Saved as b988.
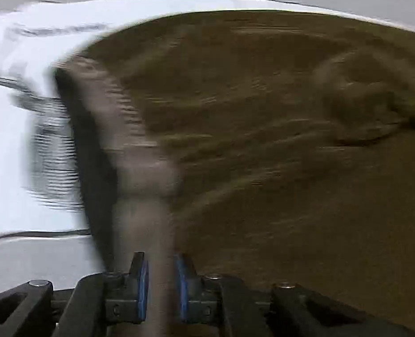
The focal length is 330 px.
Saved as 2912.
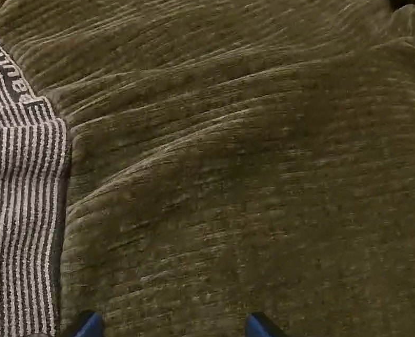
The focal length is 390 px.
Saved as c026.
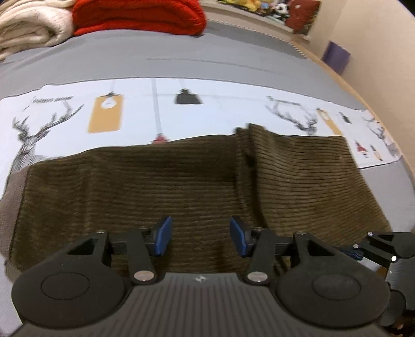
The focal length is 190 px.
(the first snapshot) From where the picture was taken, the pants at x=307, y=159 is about 11.0 inches away.
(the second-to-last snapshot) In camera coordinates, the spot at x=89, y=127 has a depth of 6.7 inches.
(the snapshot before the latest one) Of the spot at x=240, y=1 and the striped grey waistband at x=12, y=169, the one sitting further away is the spot at x=240, y=1.
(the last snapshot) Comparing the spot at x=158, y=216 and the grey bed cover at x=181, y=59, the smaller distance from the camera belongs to the spot at x=158, y=216.
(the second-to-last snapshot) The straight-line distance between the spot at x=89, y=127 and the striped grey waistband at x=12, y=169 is 1.5 inches.
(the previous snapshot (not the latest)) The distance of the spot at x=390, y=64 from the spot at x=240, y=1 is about 3.9 inches.
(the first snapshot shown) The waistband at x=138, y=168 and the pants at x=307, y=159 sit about 5.6 inches from each other.
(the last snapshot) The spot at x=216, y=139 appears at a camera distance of 10.2 inches.
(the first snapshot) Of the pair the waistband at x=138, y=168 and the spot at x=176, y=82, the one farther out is the spot at x=176, y=82.
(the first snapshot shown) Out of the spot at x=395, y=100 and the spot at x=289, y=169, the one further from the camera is the spot at x=395, y=100.
